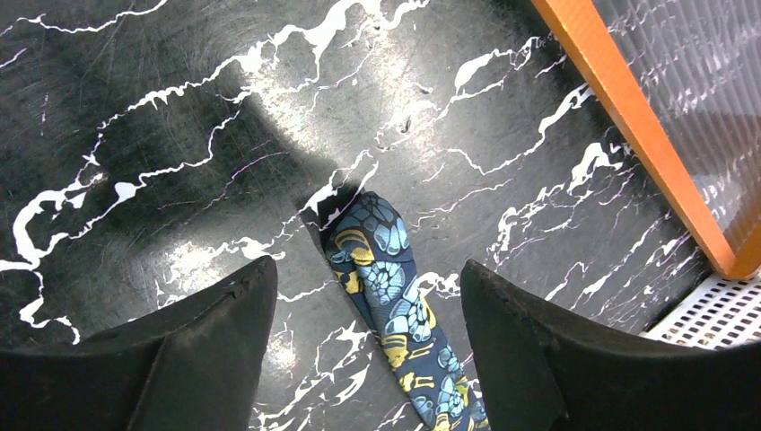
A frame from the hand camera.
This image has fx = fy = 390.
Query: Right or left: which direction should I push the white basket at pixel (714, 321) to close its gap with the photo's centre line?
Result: Left
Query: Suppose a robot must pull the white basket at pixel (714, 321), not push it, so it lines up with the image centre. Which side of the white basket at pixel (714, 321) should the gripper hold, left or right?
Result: Left
